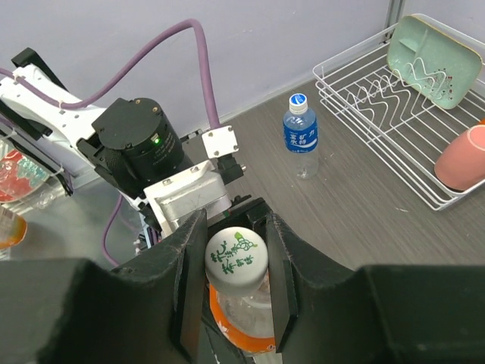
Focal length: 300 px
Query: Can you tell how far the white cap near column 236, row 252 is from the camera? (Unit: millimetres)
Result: 127 millimetres
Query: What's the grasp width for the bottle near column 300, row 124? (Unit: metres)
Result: 0.062 metres
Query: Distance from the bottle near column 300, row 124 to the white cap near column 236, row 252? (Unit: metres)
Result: 0.429 metres
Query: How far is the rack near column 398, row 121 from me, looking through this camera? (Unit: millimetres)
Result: 667 millimetres
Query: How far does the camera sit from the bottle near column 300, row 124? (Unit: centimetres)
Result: 52.2 centimetres
